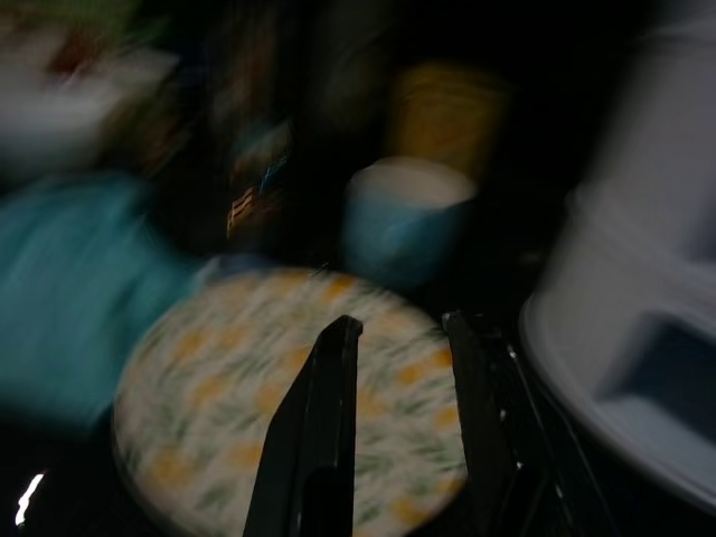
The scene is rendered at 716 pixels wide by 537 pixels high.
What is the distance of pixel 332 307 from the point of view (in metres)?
0.329

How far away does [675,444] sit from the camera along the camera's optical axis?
0.262 metres

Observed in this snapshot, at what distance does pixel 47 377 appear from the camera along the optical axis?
0.264 meters

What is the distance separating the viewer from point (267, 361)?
28.8 centimetres

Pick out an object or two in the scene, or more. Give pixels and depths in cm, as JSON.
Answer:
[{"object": "round floral-patterned plate", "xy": [224, 393], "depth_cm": 26.4}, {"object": "blue cup", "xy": [404, 224], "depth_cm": 36.0}]

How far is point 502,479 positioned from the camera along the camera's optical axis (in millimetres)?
67

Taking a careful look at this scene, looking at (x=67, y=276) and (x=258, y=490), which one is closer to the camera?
(x=258, y=490)

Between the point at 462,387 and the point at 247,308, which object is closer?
the point at 462,387

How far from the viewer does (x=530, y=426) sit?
70 millimetres

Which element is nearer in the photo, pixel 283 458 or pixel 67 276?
pixel 283 458

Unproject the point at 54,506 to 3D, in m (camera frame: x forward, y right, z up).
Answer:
(0.217, -0.147, -0.115)

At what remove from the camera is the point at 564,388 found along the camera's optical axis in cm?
30.7

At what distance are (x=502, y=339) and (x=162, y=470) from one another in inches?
7.95

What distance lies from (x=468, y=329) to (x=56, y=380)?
267 millimetres

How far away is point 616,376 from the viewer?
0.284m

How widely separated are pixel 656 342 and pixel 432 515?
165mm

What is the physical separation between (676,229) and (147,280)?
1.107 feet

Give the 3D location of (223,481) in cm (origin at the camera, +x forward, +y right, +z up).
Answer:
(21.9, -6.7, -10.5)
